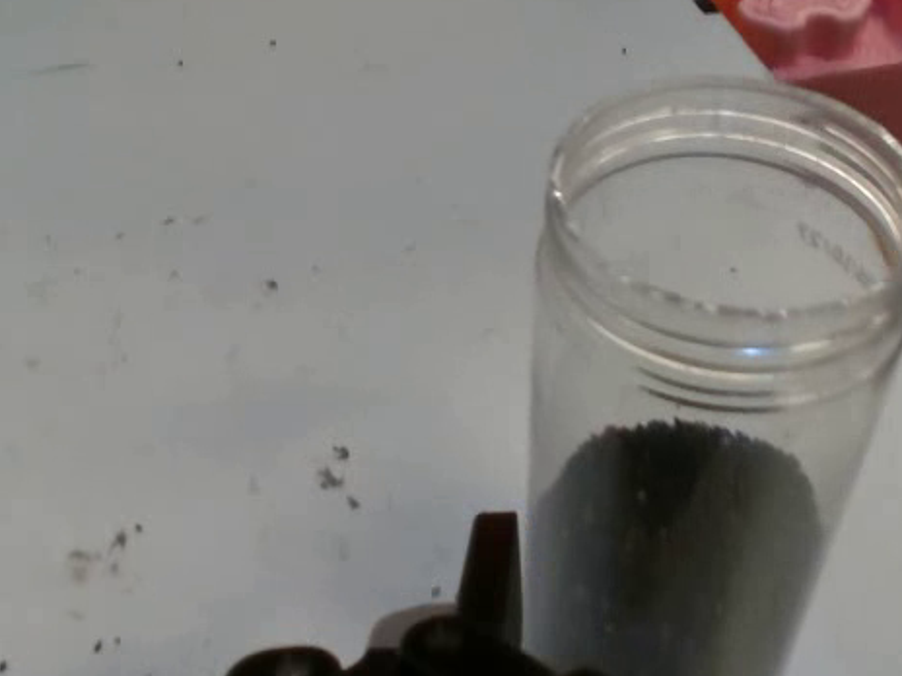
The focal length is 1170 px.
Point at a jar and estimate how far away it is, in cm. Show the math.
Position in the image: (739, 228)
Edge pixels: (535, 329), (863, 451)
Span in the image = √((863 − 535)² + (451 − 329)²) = 350 px
True span ≈ 6.3 cm
Distance = focal length × true span / span in the image = 1170 × 6.3 / 350 = 21.1 cm
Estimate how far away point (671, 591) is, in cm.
22.7
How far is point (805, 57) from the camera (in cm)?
100.0
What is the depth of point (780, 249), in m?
0.217
